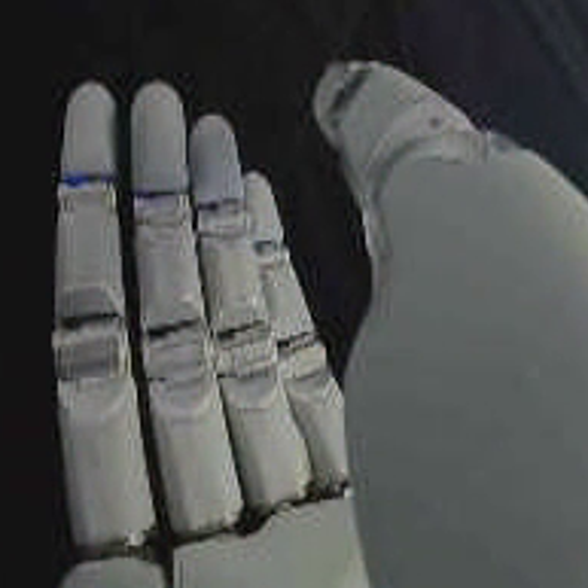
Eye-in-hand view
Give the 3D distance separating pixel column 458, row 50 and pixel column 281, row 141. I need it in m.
0.416

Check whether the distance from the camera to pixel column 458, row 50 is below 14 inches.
No

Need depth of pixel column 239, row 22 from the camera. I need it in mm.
564

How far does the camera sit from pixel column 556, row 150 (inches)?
32.2

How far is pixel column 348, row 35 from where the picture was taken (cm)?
63.0

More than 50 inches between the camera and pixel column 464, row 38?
No

